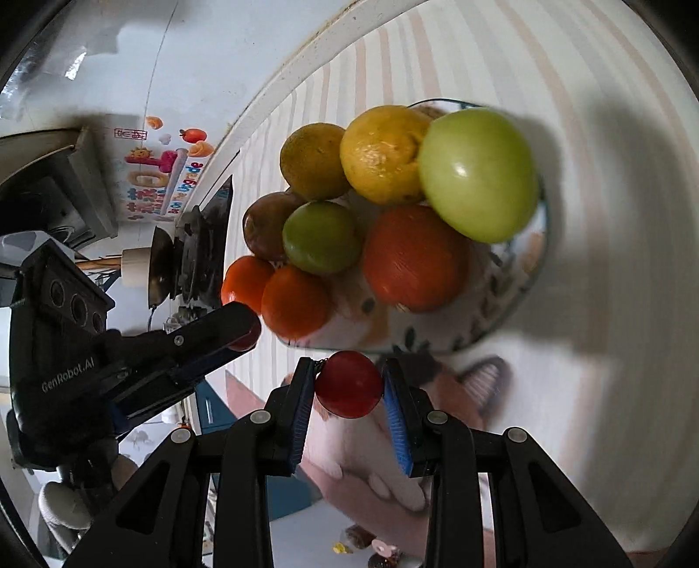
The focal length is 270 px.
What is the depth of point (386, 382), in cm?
10.8
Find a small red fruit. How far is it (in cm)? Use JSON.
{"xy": [192, 135], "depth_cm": 42.3}
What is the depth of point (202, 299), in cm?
61.2
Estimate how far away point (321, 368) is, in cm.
12.4
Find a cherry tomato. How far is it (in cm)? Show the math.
Location: (348, 383)
Edges: (323, 366), (376, 405)
Span in the image = √((376 - 323)² + (405 - 366)²) = 66 px
Real span ≈ 3.1 cm
Distance from the camera = focal length · real span / span in the image = 270 · 3.1 / 66 = 12.7 cm
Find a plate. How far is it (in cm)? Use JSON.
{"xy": [362, 324], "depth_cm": 19.5}
